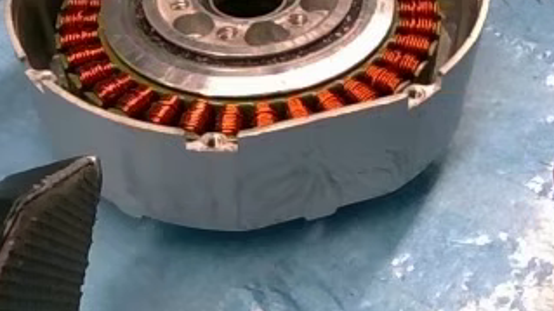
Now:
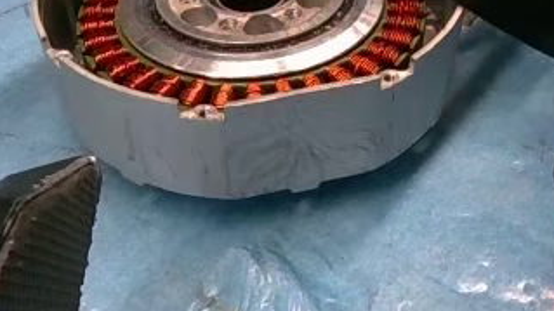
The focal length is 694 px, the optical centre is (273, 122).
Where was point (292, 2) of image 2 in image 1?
[296, 6]
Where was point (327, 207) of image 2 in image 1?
[332, 234]
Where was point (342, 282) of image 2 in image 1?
out of view
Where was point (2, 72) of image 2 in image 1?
out of view
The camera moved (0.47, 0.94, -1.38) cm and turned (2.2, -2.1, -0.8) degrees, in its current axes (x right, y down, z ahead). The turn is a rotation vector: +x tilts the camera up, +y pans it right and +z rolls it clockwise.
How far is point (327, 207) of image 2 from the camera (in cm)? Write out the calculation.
In image 1: (332, 234)
Lens distortion: small
With the camera's turn undone = (332, 234) rotated by (-2.2, 2.1, 0.8) degrees = (356, 263)
Shift in y = 263 − 207 = 56 px
Pixels from centre = 263 − 122 = 141 px
Depth = (focal length × move down − pixels from centre × move ahead) ÷ shift = (694 × 0.94 − 141 × (-1.38)) ÷ 56 = (652.36 − (-194.58)) ÷ 56 = 846.94 ÷ 56 = 15.1 cm
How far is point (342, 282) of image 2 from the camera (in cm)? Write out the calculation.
In image 1: out of view, so can't triangulate
Estimated depth ≈ 13.1 cm
